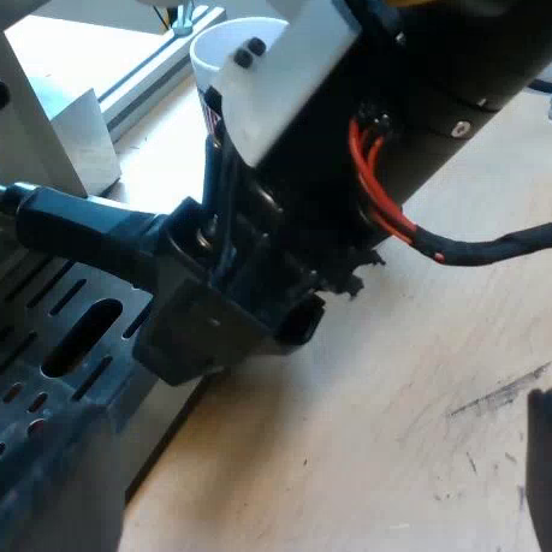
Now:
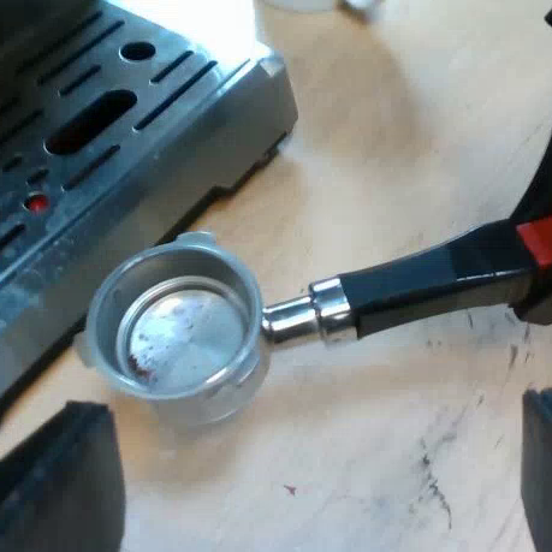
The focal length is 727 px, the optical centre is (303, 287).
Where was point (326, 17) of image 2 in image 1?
hidden
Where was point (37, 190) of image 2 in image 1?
[39, 417]
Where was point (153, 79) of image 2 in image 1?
[134, 287]
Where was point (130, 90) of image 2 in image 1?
[115, 299]
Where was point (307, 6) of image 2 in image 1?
hidden
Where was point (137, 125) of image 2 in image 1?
[126, 333]
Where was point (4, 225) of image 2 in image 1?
hidden
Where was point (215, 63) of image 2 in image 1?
hidden
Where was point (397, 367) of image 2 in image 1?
[414, 526]
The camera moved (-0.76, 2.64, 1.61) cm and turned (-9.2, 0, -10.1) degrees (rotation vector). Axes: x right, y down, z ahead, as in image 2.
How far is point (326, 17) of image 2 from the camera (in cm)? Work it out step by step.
In image 1: hidden, so can't triangulate
Estimated depth ≈ 51.9 cm
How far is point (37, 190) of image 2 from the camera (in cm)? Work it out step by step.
In image 1: (39, 417)
Lens distortion: small
Without the rotation = (39, 417) rotated by (9.2, 0, 10.1) degrees = (33, 252)
Shift in y = 252 − 190 = 62 px
Pixels from centre = 252 − 287 = -35 px
Depth = (focal length × move down − pixels from centre × move ahead) ÷ shift = (727 × 2.64 − (-35) × 1.61) ÷ 62 = (1919.28 − (-56.35)) ÷ 62 = 1975.63 ÷ 62 = 31.9 cm
